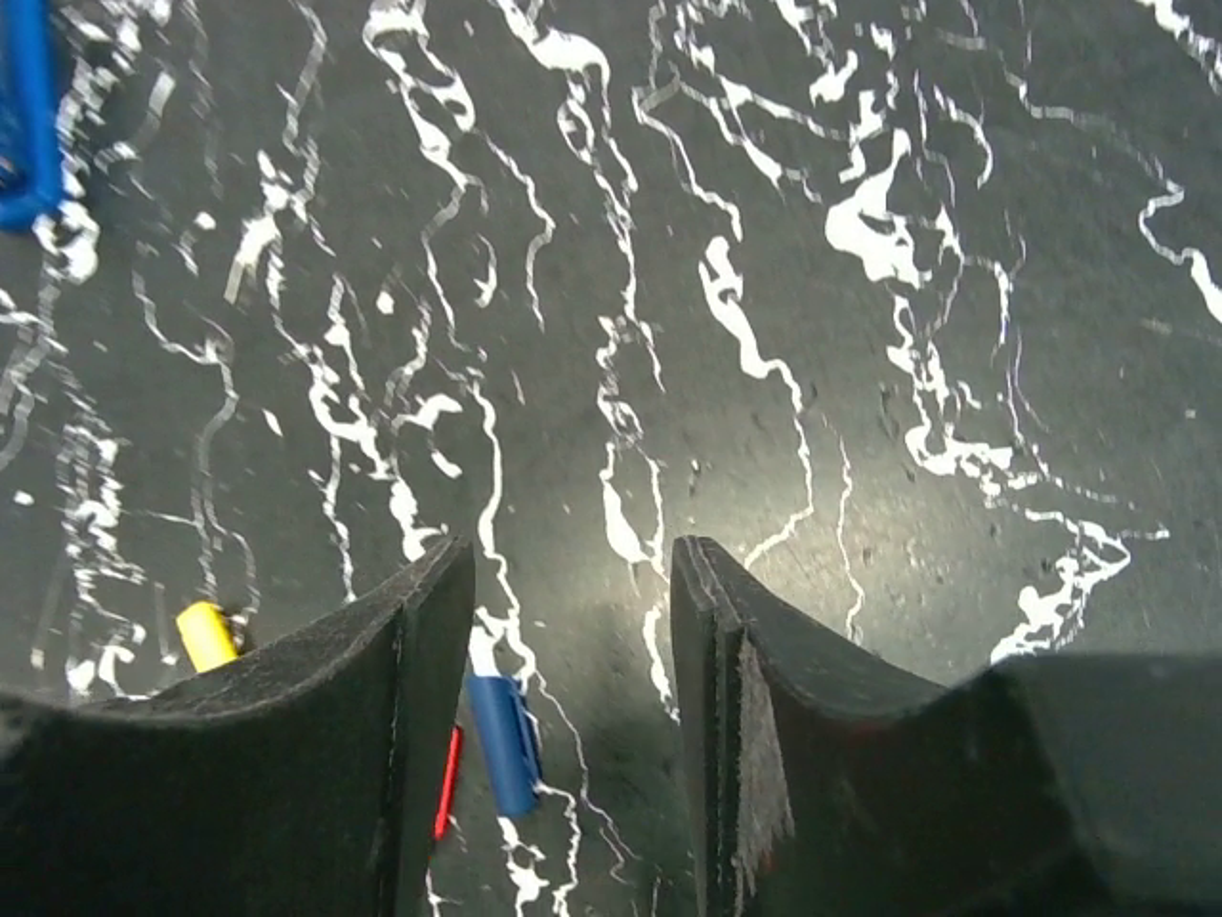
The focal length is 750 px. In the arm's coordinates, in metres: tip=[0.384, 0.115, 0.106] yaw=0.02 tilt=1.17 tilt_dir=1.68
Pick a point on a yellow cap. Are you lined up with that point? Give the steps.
Yellow cap: pixel (201, 625)
Spot straight below the gripper: (637, 597)
Offset right in the image ≈ -0.142 m
Offset up in the image ≈ -0.008 m
Image right, in the arm's axes = (cos(yaw), sin(yaw)) = (cos(0.02), sin(0.02)) = (1.000, 0.020)
Image up, in the arm's axes = (-sin(yaw), cos(yaw)) = (-0.020, 1.000)
Move = offset right × image right + offset up × image up = -0.142 × (1.000, 0.020) + (-0.008) × (-0.020, 1.000) = (-0.142, -0.011) m
New position = tip + move = (0.384, 0.115) + (-0.142, -0.011) = (0.242, 0.104) m
Distance to move = √((-0.142)² + (-0.011)²) = 0.142 m
Lined up (within 0.02 m)? 0.142 ≥ 0.02, so no
